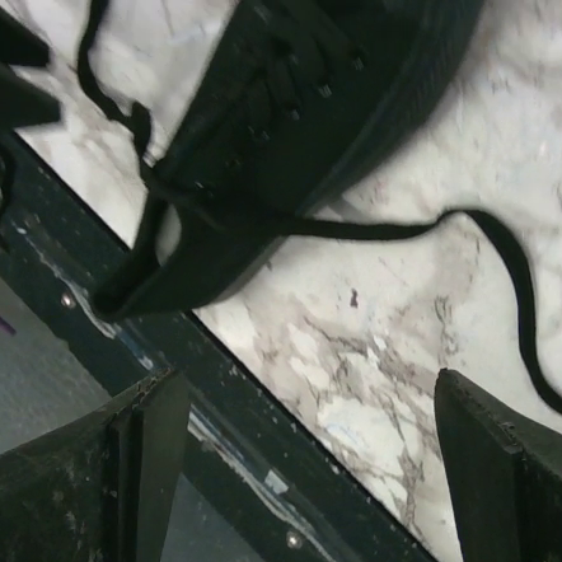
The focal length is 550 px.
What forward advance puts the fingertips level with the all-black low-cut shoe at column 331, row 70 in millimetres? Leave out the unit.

115

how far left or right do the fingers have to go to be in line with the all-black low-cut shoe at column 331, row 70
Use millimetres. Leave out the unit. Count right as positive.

6

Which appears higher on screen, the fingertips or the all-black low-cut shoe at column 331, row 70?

the all-black low-cut shoe at column 331, row 70

